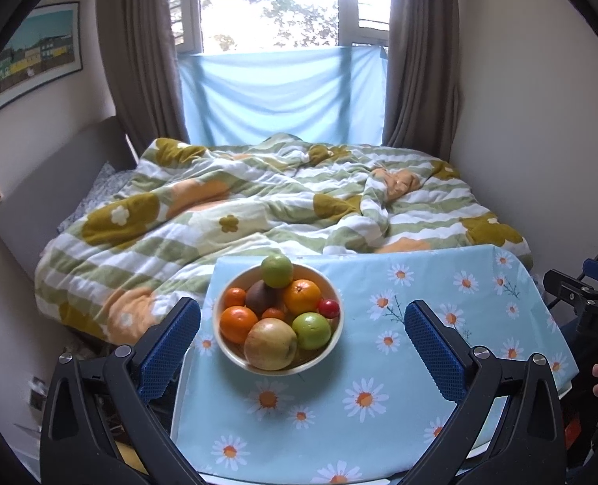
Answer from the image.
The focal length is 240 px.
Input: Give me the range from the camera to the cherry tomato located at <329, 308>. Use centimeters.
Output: Approximately 34.1 cm.
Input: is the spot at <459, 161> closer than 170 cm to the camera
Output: Yep.
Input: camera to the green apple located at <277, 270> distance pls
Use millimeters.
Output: Approximately 357 mm.
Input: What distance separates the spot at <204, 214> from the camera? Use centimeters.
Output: Approximately 79.6 cm.
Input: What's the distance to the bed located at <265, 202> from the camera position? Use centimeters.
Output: Approximately 84.1 cm.
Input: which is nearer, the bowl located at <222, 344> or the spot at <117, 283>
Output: The bowl located at <222, 344>.
